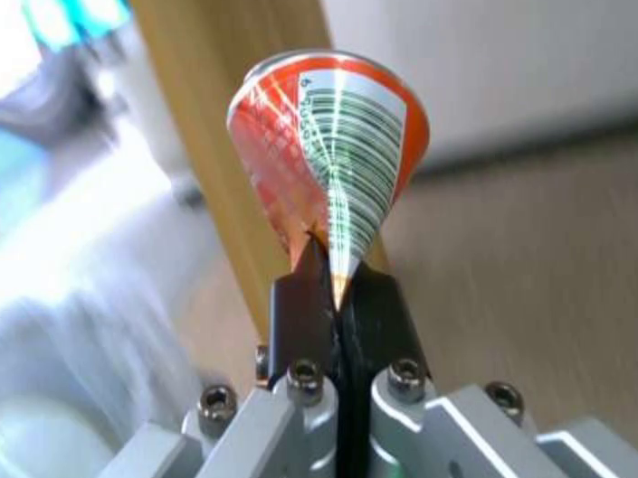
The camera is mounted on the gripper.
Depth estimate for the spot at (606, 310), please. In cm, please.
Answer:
60.0 cm
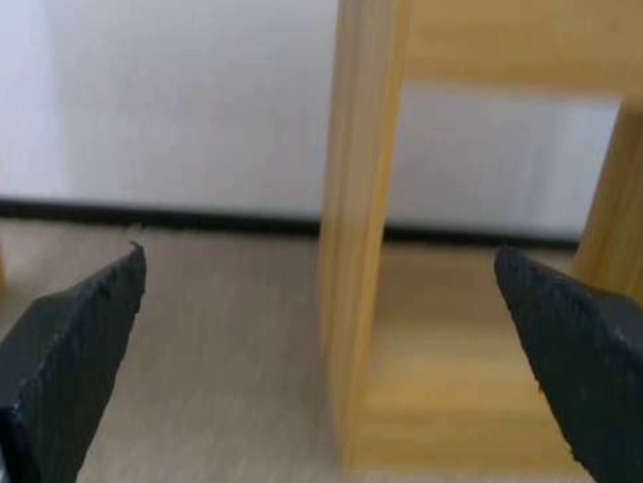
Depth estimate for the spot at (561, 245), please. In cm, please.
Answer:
117.8 cm
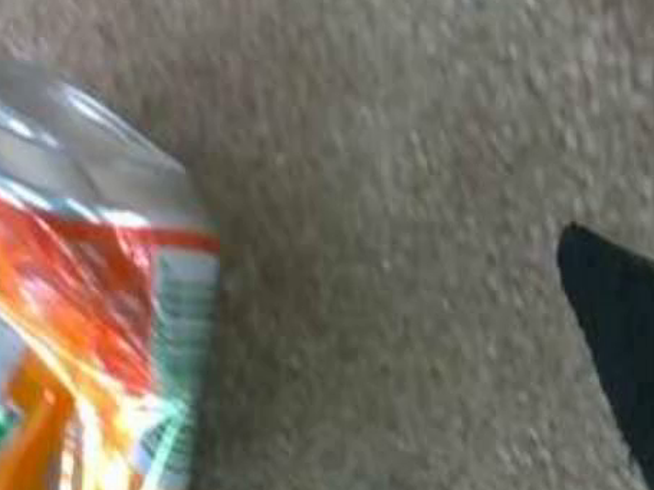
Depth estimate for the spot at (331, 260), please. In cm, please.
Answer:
13.7 cm
